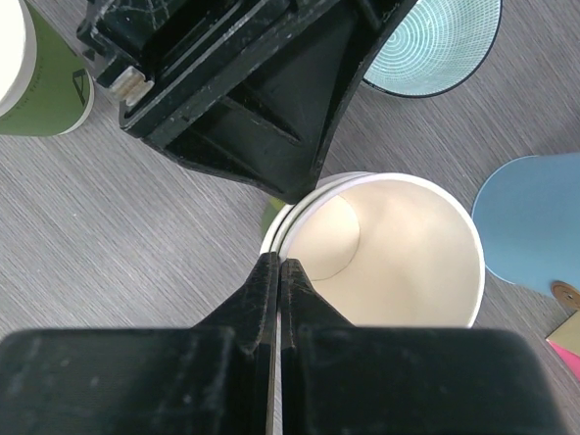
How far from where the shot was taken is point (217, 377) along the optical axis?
36 millimetres

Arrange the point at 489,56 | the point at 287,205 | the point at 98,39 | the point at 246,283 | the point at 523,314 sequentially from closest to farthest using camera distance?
the point at 98,39
the point at 246,283
the point at 287,205
the point at 489,56
the point at 523,314

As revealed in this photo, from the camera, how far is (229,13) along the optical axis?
8.4 cm

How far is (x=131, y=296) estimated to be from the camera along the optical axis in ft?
0.93

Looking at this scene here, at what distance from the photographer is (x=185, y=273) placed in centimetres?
28.6

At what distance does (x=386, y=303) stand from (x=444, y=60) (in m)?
0.17

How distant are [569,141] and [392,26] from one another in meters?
0.29

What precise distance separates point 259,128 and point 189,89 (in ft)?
0.12

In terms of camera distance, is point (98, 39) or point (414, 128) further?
point (414, 128)

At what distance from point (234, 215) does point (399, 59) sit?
0.16 meters

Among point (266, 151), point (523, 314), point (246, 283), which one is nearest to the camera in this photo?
point (246, 283)

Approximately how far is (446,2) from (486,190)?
0.14 meters

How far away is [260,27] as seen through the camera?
8.2 centimetres

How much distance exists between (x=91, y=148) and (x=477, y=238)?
254mm

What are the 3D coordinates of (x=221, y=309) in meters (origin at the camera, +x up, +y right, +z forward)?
(-0.022, -0.016, 0.092)

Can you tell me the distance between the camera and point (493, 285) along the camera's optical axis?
312 mm

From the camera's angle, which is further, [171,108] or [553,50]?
[553,50]

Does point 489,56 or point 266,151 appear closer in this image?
point 266,151

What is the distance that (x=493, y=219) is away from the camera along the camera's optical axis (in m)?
0.28

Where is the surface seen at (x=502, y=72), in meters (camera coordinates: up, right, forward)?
(0.113, 0.165, 0.298)

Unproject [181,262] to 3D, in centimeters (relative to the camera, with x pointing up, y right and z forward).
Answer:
(-3.3, -8.1, 28.5)

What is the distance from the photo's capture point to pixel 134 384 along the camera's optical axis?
0.03m

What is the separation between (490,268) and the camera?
307 millimetres
